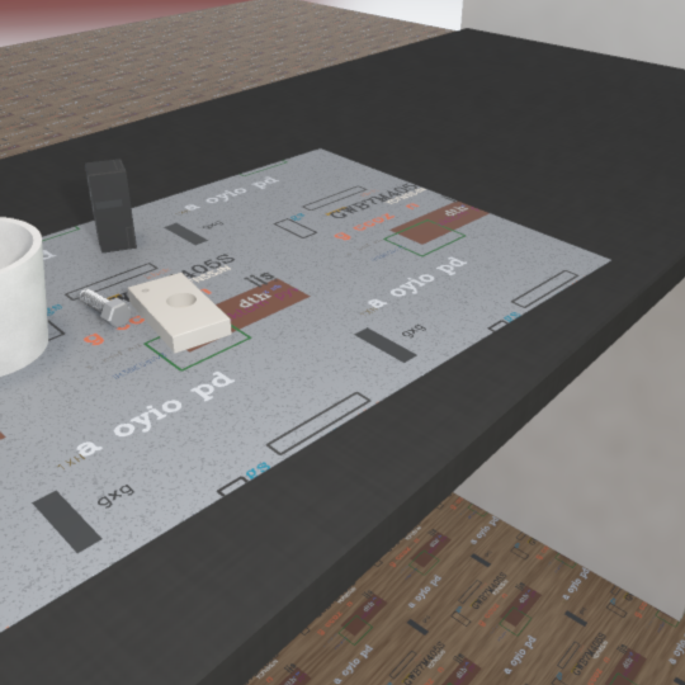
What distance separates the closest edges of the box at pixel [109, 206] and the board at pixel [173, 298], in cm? 7 cm.
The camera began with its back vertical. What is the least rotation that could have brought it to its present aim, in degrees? 33 degrees.
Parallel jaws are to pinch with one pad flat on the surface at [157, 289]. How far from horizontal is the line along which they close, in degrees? 90 degrees.
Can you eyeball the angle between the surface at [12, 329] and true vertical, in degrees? 7 degrees.
